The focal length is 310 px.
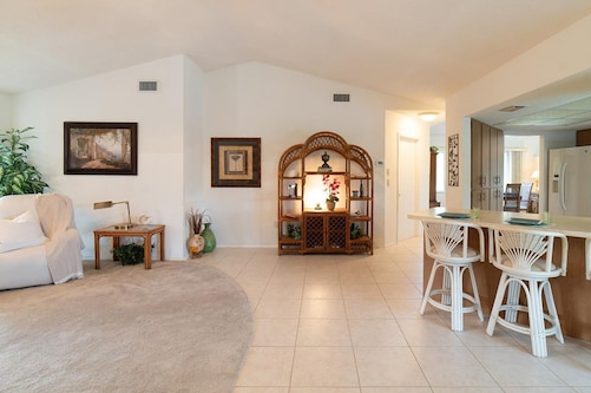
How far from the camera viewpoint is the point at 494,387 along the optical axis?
189 cm

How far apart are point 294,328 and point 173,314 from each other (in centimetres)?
115

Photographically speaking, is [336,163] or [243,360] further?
[336,163]

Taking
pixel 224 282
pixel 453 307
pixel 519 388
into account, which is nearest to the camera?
pixel 519 388

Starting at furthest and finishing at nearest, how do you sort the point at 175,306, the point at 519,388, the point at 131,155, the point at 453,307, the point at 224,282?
the point at 131,155, the point at 224,282, the point at 175,306, the point at 453,307, the point at 519,388

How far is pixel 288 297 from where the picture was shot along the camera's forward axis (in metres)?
3.38

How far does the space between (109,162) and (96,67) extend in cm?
135

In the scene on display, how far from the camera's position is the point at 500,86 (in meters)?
3.20

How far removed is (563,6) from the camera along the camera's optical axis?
201 centimetres

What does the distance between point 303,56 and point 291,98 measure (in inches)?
38.0

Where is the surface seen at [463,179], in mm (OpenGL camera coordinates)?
(2404, 242, -4233)

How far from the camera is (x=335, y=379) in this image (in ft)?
6.72

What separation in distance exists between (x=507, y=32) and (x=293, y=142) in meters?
3.48

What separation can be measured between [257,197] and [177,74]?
2.28m

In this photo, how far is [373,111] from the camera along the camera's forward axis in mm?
5306

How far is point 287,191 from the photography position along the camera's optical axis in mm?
5396

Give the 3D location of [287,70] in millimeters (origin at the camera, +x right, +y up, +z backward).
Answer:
(-126, 2205, -5298)

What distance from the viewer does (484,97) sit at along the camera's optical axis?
11.7 ft

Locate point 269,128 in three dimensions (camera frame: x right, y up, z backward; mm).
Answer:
(-429, 1202, -5383)

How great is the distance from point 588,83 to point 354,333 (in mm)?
2921

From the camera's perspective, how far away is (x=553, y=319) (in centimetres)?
230

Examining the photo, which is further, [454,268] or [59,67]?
[59,67]
